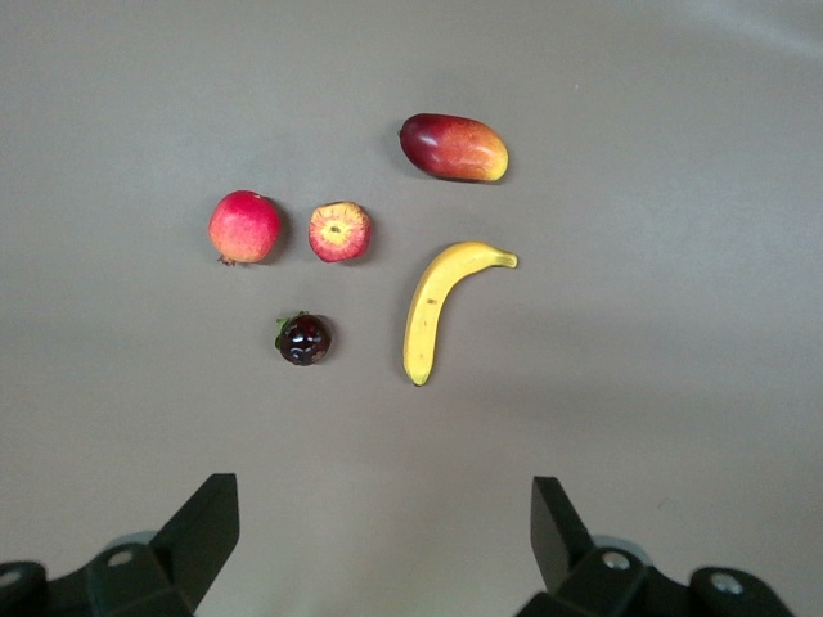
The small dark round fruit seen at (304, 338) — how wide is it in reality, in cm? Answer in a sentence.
The small dark round fruit seen at (304, 338) measures 5.8 centimeters across.
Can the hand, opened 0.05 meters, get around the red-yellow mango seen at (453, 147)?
No
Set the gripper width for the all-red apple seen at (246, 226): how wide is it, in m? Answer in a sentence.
The all-red apple seen at (246, 226) is roughly 0.071 meters across.
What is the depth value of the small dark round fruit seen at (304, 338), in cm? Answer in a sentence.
Looking through the camera, the small dark round fruit seen at (304, 338) is about 57.1 centimeters away.
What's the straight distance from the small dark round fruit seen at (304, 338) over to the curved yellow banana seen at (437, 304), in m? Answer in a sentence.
The curved yellow banana seen at (437, 304) lies at a distance from the small dark round fruit seen at (304, 338) of about 0.158 meters.
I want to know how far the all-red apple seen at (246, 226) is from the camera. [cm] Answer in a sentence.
Measured from the camera, the all-red apple seen at (246, 226) is 53.1 centimeters away.
